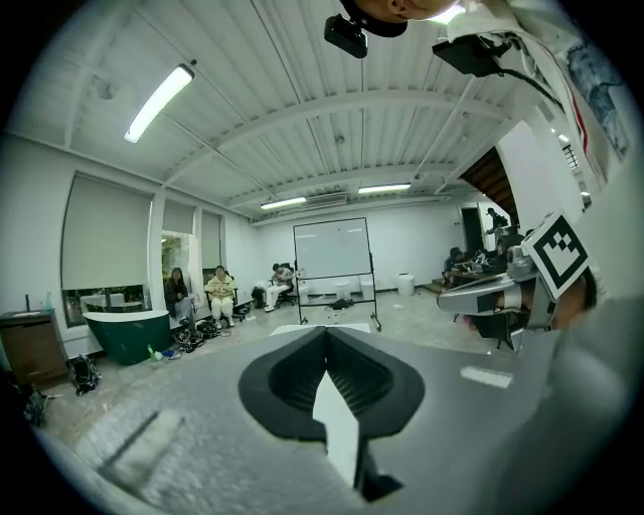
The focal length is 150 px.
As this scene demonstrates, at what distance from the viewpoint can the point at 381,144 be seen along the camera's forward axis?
206.3 centimetres

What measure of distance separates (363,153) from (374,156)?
0.24 m

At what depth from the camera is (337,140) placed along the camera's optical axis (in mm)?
1979

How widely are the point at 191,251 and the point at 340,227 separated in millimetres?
3176

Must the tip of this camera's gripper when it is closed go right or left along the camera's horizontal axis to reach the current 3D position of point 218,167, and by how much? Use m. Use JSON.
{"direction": "left", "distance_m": 1.845}

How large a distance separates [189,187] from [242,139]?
6.202ft

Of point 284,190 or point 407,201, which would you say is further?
point 407,201

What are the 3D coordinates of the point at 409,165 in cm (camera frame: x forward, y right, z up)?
(256.6, 171.0, 178.5)

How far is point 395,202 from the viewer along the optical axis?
3714mm

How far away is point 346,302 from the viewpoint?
3010mm

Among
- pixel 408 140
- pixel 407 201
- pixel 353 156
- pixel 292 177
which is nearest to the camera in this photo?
pixel 408 140

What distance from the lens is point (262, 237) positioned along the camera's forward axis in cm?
475.9

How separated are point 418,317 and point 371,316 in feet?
2.53

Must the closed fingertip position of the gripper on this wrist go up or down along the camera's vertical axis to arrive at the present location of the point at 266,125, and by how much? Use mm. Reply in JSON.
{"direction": "up", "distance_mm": 1525}

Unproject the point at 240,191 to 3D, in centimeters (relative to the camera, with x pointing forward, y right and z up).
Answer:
(315.2, -193.1, 146.4)

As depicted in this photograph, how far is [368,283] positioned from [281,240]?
2859mm

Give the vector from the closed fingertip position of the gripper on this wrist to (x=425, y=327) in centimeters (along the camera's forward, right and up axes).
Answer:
(168.4, 142.3, -98.4)

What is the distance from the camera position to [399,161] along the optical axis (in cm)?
250.6

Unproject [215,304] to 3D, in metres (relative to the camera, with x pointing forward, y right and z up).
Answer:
(2.353, -1.960, -0.914)

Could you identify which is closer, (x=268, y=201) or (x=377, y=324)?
(x=377, y=324)

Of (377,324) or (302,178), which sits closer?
(377,324)

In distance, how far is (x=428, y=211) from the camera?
12.391 feet

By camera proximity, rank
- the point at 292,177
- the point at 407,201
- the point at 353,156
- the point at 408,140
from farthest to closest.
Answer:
the point at 407,201 > the point at 292,177 > the point at 353,156 > the point at 408,140

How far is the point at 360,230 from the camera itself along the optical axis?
2.29 metres

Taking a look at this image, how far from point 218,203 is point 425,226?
5425mm

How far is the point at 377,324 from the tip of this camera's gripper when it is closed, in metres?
2.46

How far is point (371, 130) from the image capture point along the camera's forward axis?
69.73 inches
